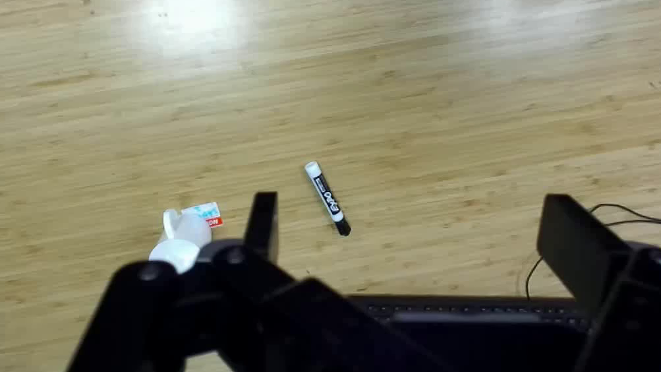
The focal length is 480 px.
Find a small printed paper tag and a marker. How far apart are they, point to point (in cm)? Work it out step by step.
Small printed paper tag: pixel (205, 210), depth ≈ 67.7 cm
Marker: pixel (314, 171), depth ≈ 64.7 cm
Offset in the image plane ≈ 16.2 cm
Depth offset = 67.7 - 64.7 = 3.0 cm
Distance = sqrt(offset in the image plane^2 + depth offset^2) = sqrt(16.2^2 + 3.0^2) = 16.5 cm
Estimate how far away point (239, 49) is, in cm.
60.9
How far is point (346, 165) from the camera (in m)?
0.670
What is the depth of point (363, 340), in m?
0.081
